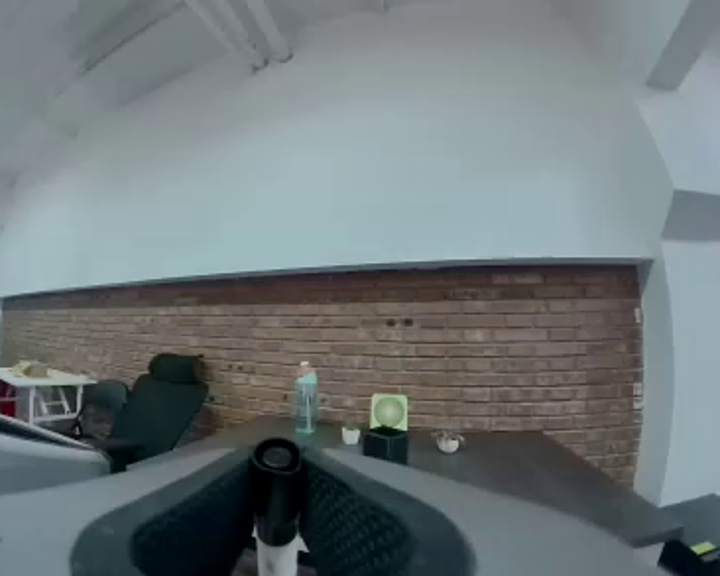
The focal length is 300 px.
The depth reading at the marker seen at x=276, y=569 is 0.09 m.
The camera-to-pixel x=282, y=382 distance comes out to 1.32 m.
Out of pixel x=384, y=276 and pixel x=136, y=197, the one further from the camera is pixel x=136, y=197.
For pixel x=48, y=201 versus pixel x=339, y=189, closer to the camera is pixel x=339, y=189.
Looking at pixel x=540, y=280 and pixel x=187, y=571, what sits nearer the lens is pixel x=187, y=571.
